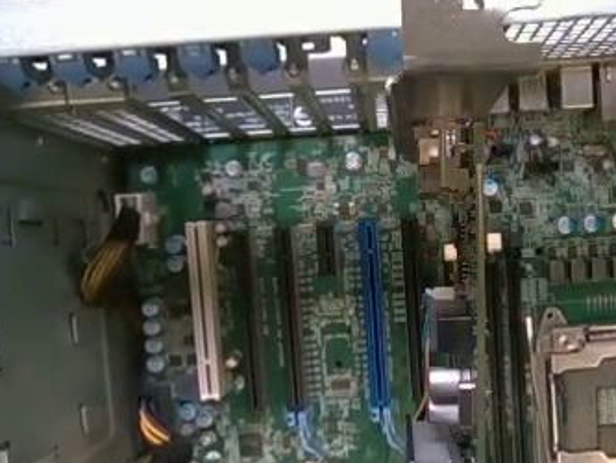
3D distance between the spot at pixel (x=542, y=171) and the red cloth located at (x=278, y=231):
no red cloth in this image
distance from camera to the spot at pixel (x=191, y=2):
9 inches
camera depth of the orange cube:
orange cube not found
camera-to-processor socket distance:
13 inches
